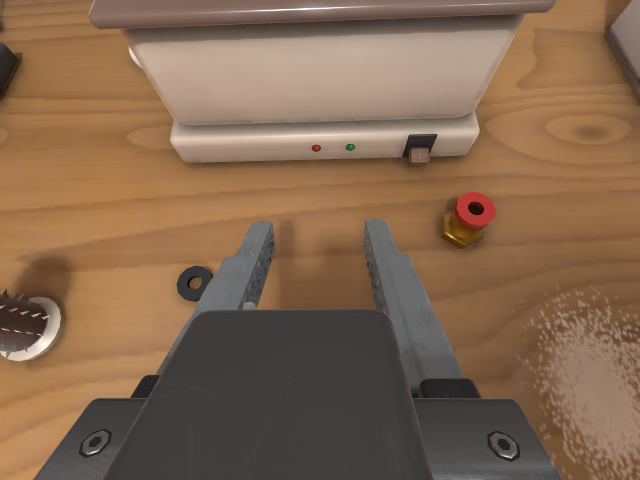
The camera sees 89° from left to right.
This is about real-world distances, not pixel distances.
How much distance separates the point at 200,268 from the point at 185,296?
0.067 ft

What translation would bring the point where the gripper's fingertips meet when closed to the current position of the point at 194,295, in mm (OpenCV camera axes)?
(-82, 39, 43)

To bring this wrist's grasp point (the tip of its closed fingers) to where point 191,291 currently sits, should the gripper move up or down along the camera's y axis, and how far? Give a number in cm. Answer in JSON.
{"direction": "down", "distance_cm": 3.7}

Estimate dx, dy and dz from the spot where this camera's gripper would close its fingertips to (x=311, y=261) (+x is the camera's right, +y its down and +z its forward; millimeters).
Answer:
(-5, 17, 54)

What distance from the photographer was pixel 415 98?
0.687ft

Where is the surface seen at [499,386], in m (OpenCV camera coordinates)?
(0.105, 0.085, 0.189)

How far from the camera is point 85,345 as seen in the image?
205 millimetres

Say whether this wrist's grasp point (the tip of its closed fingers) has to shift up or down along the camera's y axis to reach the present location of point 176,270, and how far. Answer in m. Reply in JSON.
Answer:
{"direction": "down", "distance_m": 0.024}

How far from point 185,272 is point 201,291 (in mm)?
18

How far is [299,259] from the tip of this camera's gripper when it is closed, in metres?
0.059

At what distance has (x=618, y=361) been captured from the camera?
0.629ft

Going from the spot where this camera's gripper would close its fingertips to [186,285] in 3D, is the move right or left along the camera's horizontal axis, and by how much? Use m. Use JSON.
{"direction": "left", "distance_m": 0.088}

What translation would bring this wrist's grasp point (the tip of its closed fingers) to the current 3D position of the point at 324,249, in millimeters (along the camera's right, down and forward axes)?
(4, 9, 57)

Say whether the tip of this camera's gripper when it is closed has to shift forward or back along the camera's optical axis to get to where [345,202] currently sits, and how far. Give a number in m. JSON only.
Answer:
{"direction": "forward", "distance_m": 0.071}

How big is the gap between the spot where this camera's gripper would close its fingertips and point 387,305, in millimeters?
74

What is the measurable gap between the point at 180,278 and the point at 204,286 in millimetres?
18

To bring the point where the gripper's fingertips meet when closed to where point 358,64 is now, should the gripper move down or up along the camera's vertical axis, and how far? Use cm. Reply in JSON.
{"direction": "up", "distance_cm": 9.8}

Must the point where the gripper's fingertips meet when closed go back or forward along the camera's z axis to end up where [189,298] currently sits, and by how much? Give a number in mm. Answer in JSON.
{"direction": "forward", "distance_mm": 42}

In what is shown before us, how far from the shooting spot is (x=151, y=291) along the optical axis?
0.715 ft

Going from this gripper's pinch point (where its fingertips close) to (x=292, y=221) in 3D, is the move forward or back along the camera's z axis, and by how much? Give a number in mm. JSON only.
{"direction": "forward", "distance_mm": 67}
